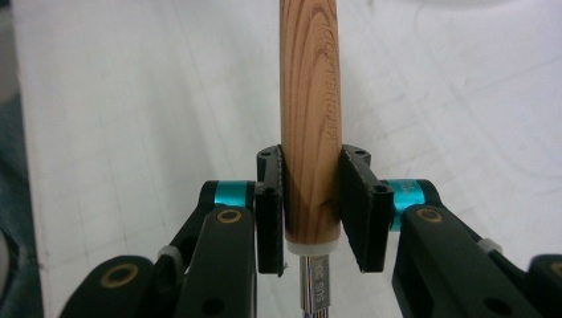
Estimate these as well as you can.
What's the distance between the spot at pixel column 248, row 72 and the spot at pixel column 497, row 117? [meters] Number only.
0.162
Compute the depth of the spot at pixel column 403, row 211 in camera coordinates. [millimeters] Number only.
69
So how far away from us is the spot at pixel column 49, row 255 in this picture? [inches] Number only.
6.5
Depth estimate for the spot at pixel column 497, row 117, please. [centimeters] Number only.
17.7
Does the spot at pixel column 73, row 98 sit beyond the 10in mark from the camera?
nope
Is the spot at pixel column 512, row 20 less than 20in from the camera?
yep
